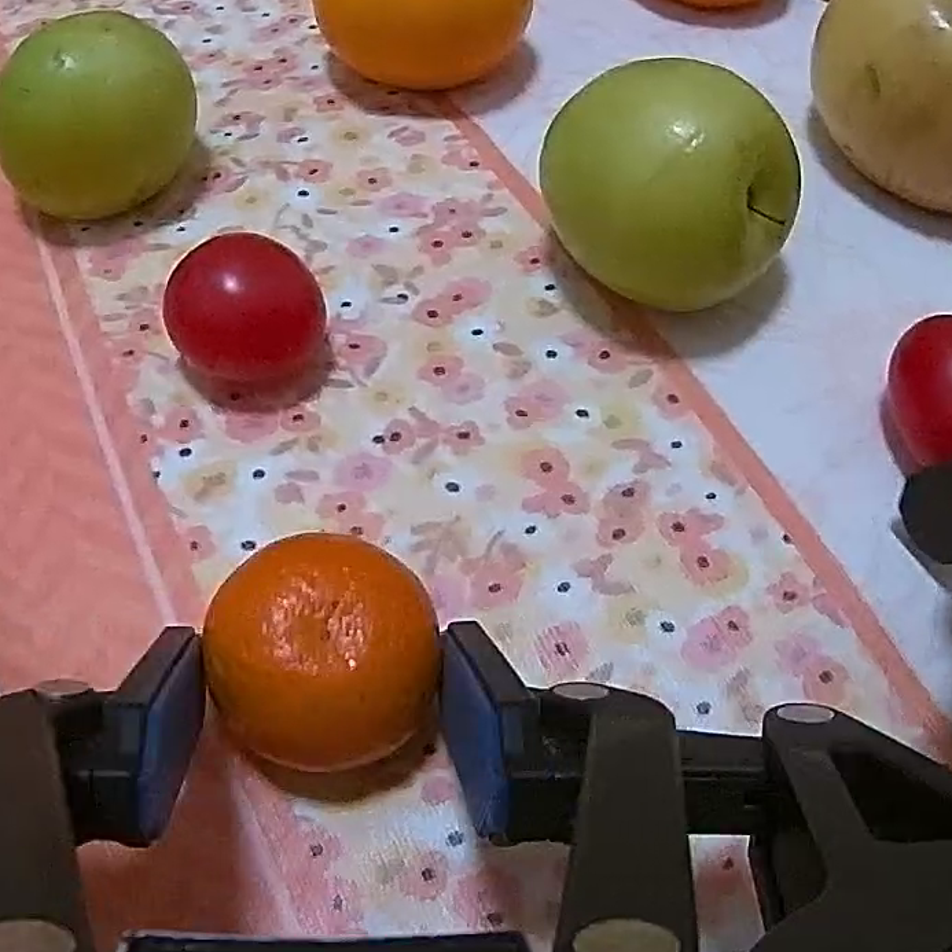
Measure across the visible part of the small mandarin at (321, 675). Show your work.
True size ≈ 3.7 cm
Opposite edges: (321, 533), (321, 780)
Apparent size = 780 - 533 = 247 px
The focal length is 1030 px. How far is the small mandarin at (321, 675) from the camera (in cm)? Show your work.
Distance = focal length · true size / apparent size = 1030 · 3.7 / 247 = 15.4 cm
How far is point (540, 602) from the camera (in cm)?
17.8
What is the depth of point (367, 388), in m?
0.211
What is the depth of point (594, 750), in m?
0.094
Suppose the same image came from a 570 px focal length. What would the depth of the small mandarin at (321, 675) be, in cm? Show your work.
Distance = focal length · true size / apparent size = 570 · 3.7 / 247 = 8.5 cm
